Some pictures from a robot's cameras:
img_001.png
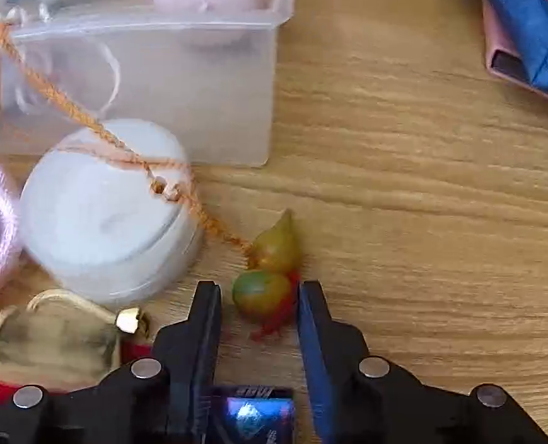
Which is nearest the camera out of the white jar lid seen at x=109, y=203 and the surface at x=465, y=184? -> white jar lid seen at x=109, y=203
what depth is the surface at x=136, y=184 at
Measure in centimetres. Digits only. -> 12.0
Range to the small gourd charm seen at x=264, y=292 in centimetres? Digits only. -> 12.0
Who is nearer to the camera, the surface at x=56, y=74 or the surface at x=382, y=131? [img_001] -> surface at x=56, y=74
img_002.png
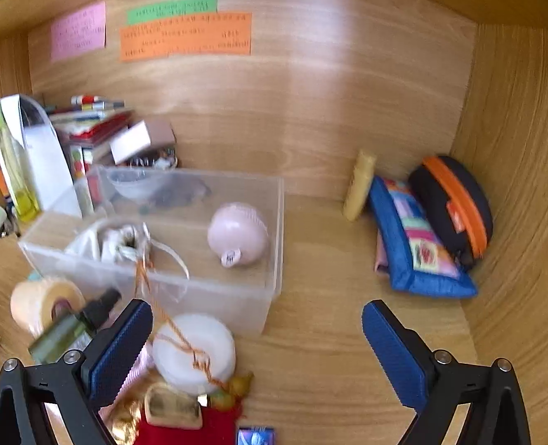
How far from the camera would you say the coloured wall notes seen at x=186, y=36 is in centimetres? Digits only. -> 27.0
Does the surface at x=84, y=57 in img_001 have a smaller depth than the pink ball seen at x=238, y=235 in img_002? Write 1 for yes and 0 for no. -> 1
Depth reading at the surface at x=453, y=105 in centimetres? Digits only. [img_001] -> 18.2
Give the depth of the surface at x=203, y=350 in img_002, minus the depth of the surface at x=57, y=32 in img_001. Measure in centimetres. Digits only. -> 6.9
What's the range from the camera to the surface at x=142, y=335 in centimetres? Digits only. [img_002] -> 8.6
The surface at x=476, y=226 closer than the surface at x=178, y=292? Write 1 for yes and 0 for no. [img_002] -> 0
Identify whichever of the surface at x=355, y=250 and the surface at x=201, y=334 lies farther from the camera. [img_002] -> surface at x=355, y=250
